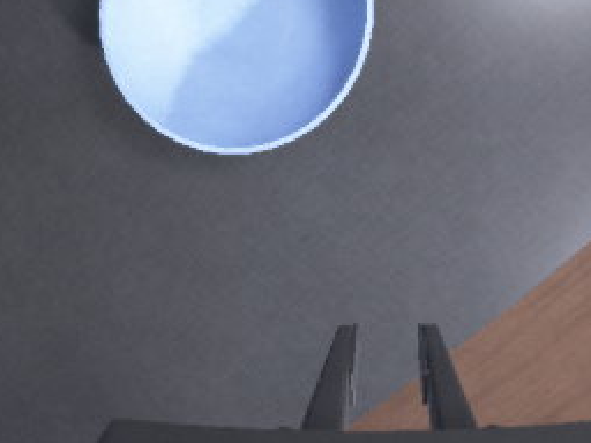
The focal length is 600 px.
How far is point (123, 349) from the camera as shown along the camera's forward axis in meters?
0.432

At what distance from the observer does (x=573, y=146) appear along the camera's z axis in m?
0.342

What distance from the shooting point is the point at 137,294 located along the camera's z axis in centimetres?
41.4

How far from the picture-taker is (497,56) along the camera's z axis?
0.330 m

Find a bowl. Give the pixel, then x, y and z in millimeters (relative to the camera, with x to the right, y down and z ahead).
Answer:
[236, 14], at (-36, -119, 336)

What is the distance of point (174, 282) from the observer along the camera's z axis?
407mm

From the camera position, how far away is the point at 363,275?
389mm
